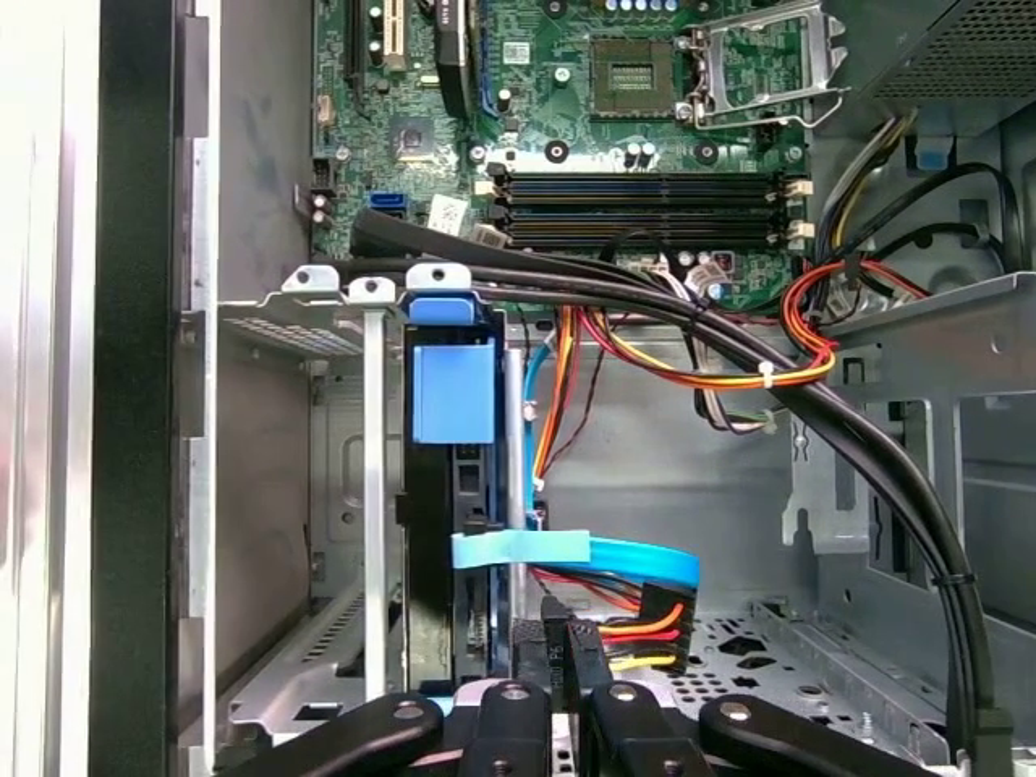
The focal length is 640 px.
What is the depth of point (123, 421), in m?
0.152
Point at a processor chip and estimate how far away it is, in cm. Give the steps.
Location: (632, 84)
Opposite edges: (593, 78), (672, 78)
Span in the image = 672 − 593 = 79 px
Real span ≈ 3.9 cm
Distance from the camera = focal length × real span ÷ span in the image = 640 × 3.9 ÷ 79 = 31.6 cm
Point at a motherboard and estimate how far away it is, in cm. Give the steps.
Location: (538, 125)
Opposite edges: (313, 155), (806, 155)
Span in the image = 806 − 313 = 493 px
Real span ≈ 24.4 cm
Distance from the camera = focal length × real span ÷ span in the image = 640 × 24.4 ÷ 493 = 31.7 cm
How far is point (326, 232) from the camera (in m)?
0.313
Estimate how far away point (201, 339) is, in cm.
16.1
